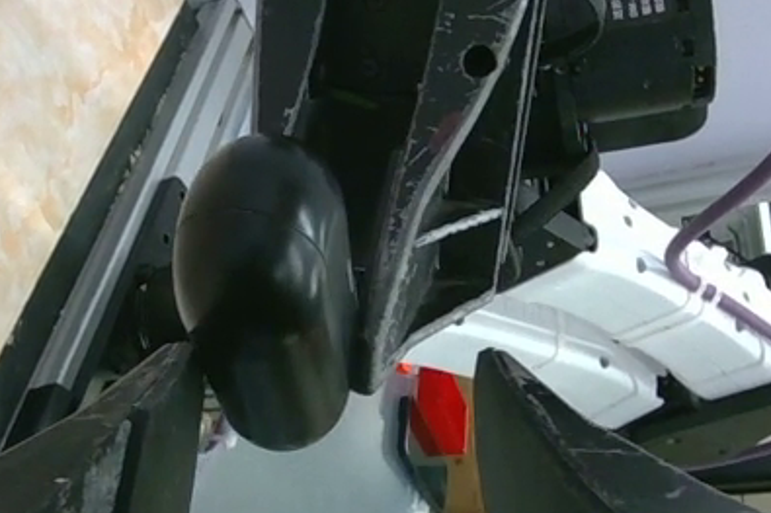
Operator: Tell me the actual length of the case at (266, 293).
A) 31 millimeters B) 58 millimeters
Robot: B
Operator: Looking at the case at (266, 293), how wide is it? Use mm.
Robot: 31 millimeters
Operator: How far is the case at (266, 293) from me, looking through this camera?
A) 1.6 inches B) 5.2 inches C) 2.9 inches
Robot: B
